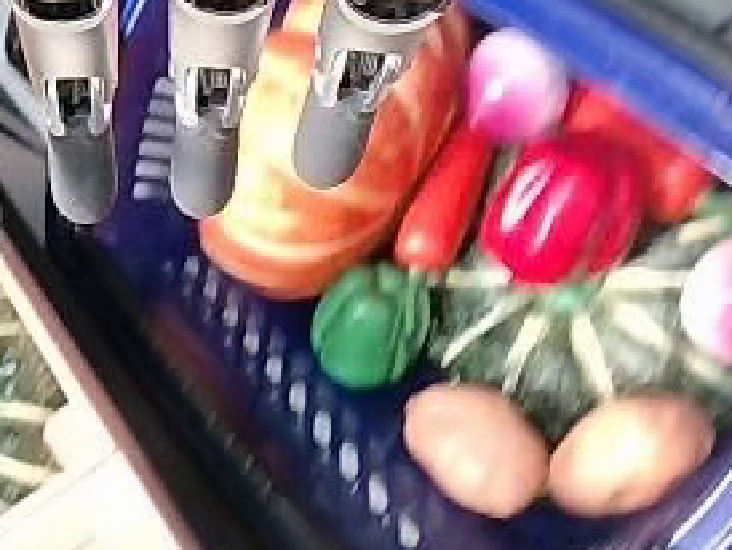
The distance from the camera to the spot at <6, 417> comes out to 18 inches.
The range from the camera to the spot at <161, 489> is 17 inches.
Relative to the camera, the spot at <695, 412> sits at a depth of 21 inches.
